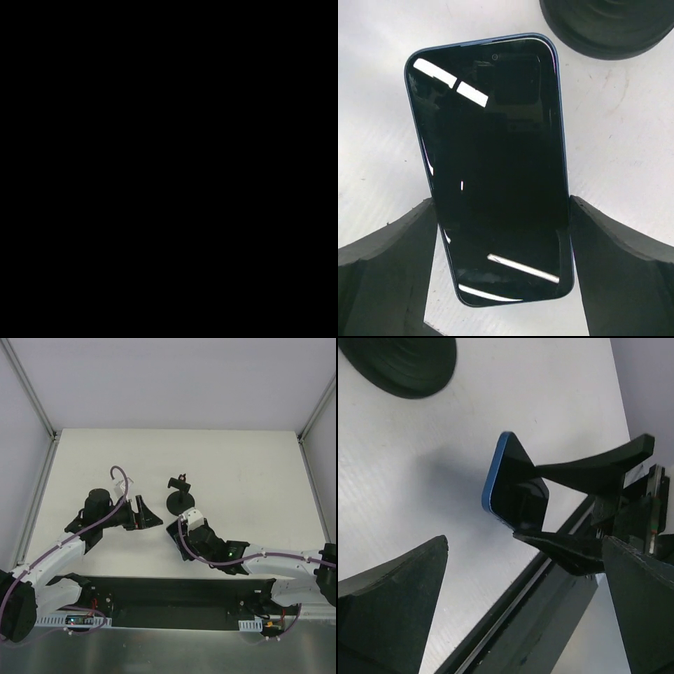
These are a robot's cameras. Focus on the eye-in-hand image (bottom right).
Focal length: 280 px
Depth to the phone near 511,489, please. I need it in centimeters.
Answer: 24.5
Which is nearer to us in this shot, the spot at pixel 494,639 or the spot at pixel 602,648?
Answer: spot at pixel 494,639
Determine whether the spot at pixel 589,407 is positioned at a distance of less than 30 centimeters from the camera.
Answer: no
What depth would a depth sensor at the camera report for the spot at pixel 665,614 in centimeters?
Answer: 7.8
Is the spot at pixel 542,405 nearer the camera than the spot at pixel 638,628, or is it the reverse?
Answer: spot at pixel 638,628
What's the camera's distance to the spot at pixel 515,458 in centimeters?
Answer: 24.7
